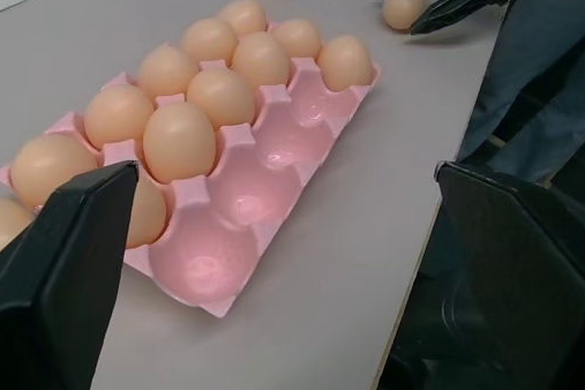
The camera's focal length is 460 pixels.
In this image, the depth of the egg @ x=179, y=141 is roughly 23.0 cm.
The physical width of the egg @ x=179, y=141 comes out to 3.7 cm.
